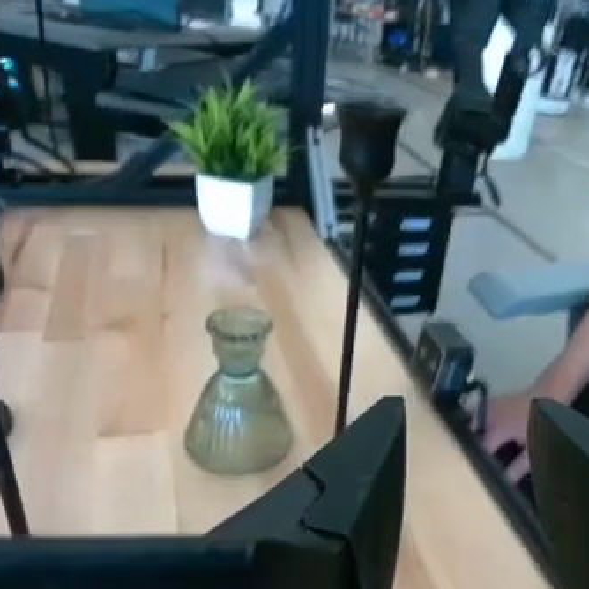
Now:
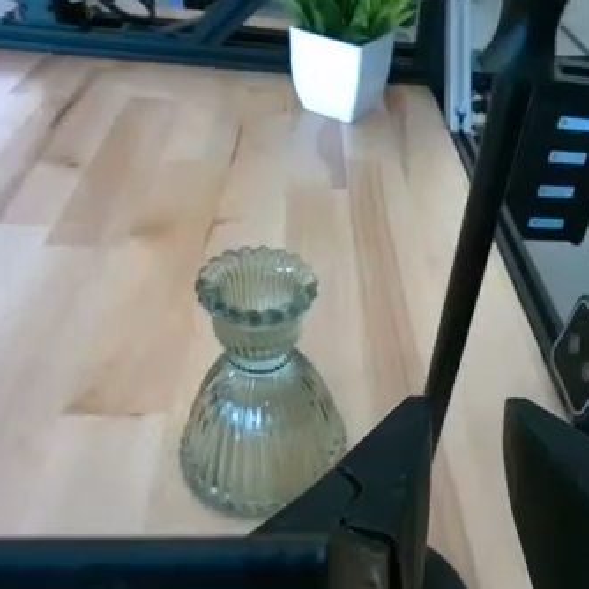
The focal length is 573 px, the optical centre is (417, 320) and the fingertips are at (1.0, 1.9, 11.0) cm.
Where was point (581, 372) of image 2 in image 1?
[428, 368]
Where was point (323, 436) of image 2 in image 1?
[280, 427]
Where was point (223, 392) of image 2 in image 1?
[216, 396]
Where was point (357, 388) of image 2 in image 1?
[293, 402]
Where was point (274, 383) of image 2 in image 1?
[248, 388]
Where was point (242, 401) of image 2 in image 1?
[229, 401]
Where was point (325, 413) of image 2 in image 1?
[280, 412]
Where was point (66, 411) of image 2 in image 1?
[100, 435]
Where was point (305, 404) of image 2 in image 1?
[268, 403]
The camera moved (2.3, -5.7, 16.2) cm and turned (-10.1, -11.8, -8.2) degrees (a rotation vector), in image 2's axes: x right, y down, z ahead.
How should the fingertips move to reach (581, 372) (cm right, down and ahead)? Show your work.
Match in image 1: (428, 368)
Lens distortion: small
Corrected for the turn = (428, 368) rotated by (10.1, 11.8, 8.2) degrees = (548, 276)
Shift in y = 276 - 372 = -96 px
Pixels from centre = 276 - 320 = -44 px
Depth = (focal length * move down - pixels from centre * move ahead) / shift = (573 * (-5.7) - (-44) * 16.2) / (-96) = (-3266.1 - (-712.8)) / (-96) = -2553.3 / (-96) = 26.6 cm
Right of the camera = (x - centre x) * depth / focal length = (581 - 417) * 26.6 / 573 = 7.6 cm
Down from the camera = (y - centre y) * depth / focal length = (372 - 320) * 26.6 / 573 = 2.4 cm
Offset = (right, down, depth) - fingertips = (7.6, 2.4, 26.6) - (1.0, 1.9, 11.0) = (6.6, 0.5, 15.6) cm
Is that point where the fingertips would close? no
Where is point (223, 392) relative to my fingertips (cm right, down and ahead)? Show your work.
Match in image 1: (216, 396)
Lens distortion: small
Corrected for the turn = (216, 396) rotated by (10.1, 11.8, 8.2) degrees = (340, 274)
Shift in y = 274 - 392 = -118 px
Pixels from centre = 274 - 320 = -46 px
Depth = (focal length * move down - pixels from centre * move ahead) / shift = (573 * (-5.7) - (-46) * 16.2) / (-118) = (-3266.1 - (-745.2)) / (-118) = -2520.9 / (-118) = 21.4 cm
Right of the camera = (x - centre x) * depth / focal length = (223 - 417) * 21.4 / 573 = -7.2 cm
Down from the camera = (y - centre y) * depth / focal length = (392 - 320) * 21.4 / 573 = 2.7 cm
Offset = (right, down, depth) - fingertips = (-7.2, 2.7, 21.4) - (1.0, 1.9, 11.0) = (-8.2, 0.8, 10.4) cm
Is that point where the fingertips would close? no
